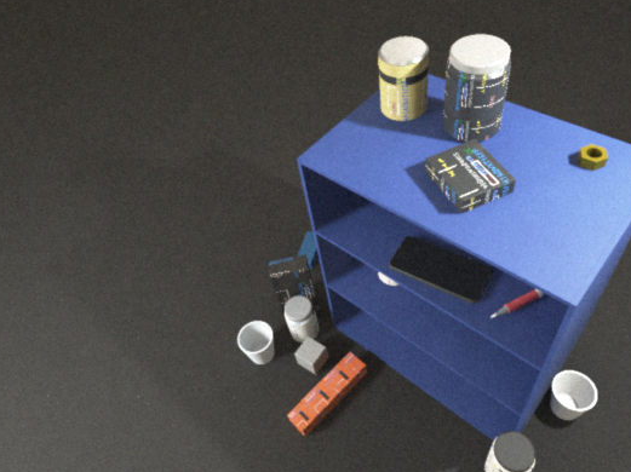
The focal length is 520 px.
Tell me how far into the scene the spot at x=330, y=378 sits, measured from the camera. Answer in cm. Roughly 108.3 cm.
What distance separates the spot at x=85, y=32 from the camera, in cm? Around 229.9 cm.
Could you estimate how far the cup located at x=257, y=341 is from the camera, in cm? About 118.7 cm.
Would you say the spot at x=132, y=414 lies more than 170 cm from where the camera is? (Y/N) N
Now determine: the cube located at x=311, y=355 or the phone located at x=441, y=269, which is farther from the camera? It's the cube.
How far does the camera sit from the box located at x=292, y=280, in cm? About 112.4 cm from the camera.
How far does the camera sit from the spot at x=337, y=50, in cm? 192.7 cm.
